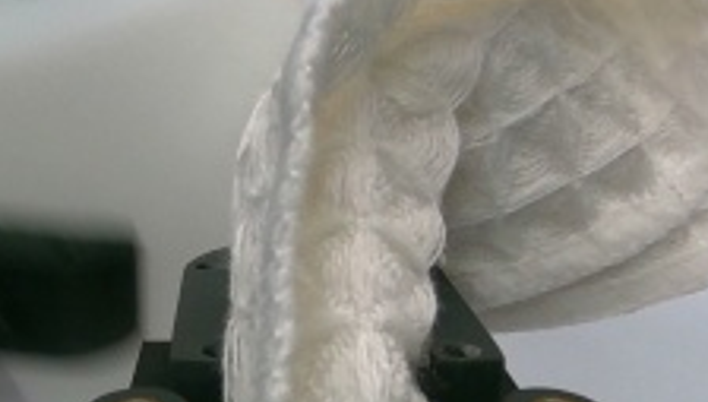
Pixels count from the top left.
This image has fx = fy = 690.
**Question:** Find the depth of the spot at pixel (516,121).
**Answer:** ~0.109 meters

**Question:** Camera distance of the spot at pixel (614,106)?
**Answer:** ~0.113 meters

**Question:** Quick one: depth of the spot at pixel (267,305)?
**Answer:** ~0.072 meters

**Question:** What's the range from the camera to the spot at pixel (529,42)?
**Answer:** ~0.103 meters

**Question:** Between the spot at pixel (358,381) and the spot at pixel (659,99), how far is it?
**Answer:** ~0.070 meters

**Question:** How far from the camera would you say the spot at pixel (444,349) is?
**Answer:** ~0.082 meters

